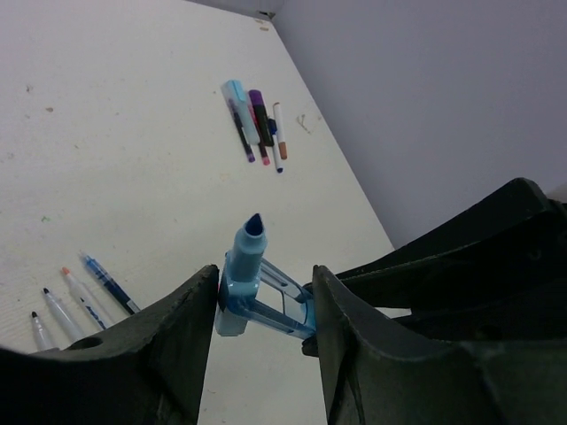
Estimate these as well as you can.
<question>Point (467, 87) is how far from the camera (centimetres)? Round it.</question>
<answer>It's 64 cm away.</answer>
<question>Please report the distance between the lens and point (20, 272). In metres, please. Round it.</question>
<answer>0.29 m, roughly.</answer>
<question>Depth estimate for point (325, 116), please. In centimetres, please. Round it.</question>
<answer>Its depth is about 82 cm.</answer>
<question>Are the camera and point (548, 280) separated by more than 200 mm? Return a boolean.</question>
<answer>false</answer>
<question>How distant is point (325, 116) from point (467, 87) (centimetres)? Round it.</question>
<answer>Roughly 31 cm in a straight line.</answer>
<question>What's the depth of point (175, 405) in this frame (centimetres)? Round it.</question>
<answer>Roughly 9 cm.</answer>
